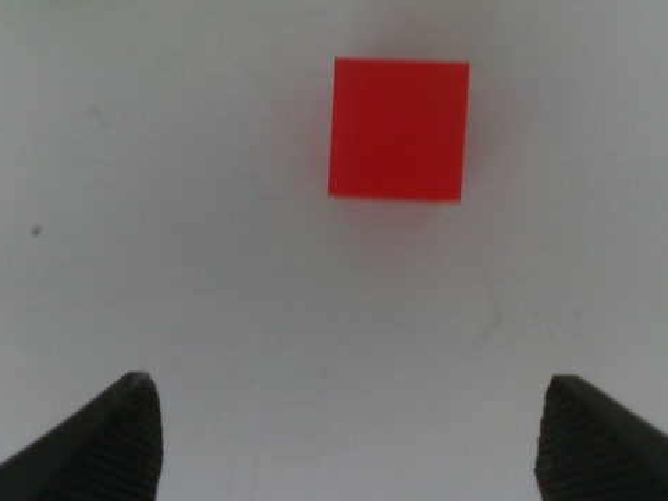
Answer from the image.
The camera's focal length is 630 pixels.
Kindly provide the distance between the spot at pixel <276, 109> and the spot at pixel <36, 99>. Answer in m. No need to be exact. Just the number. 0.11
Tell me whether the spot at pixel <50, 209> is closer to the camera than the spot at pixel <441, 160>. no
The spot at pixel <575, 61> is how far from the camera, in m? No need to be exact. Just the number. 0.28
Tell me how far into the scene the spot at pixel <622, 167> sits, measured from the camera. Answer in m. No need to be exact. Just the number. 0.28
Give the depth of the spot at pixel <276, 109> relative to the camera. Answer in m. No need to be exact. Just the number. 0.28
Judging from the image, how far is the spot at pixel <441, 160> from the spot at pixel <50, 209>, in m? No need to be exact. Just the number. 0.18
